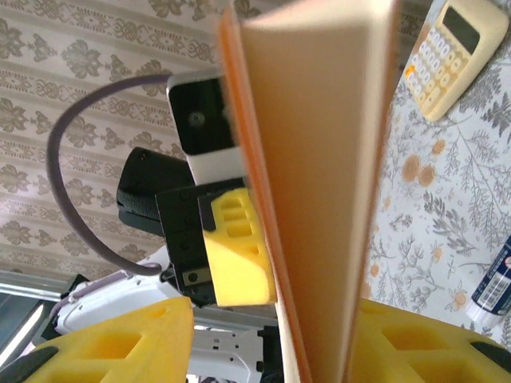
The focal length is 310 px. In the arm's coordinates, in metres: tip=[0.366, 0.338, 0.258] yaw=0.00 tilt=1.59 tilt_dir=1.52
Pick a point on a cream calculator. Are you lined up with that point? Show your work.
Cream calculator: pixel (467, 32)
Where the gripper would land if lowered vertically: right of the image
Gap right in the image: about 0.169 m (measured in the arm's xy plane; from this camera angle, the point appears left of the landing spot)
Gap up in the image: about 0.325 m
Image right, in the arm's axes = (cos(yaw), sin(yaw)) = (cos(0.00), sin(0.00)) = (1.000, 0.000)
Image up, in the arm's axes = (-sin(yaw), cos(yaw)) = (0.000, 1.000)
Move = gap right * image right + gap up * image up = 0.169 * (1.000, 0.000) + 0.325 * (0.000, 1.000) = (0.169, 0.325) m
Target = tip + move = (0.366, 0.338) + (0.169, 0.325) = (0.535, 0.663) m
Distance to move = sqrt(0.169^2 + 0.325^2) = 0.366 m
Lined up (within 0.02 m)? 0.366 >= 0.02, so no
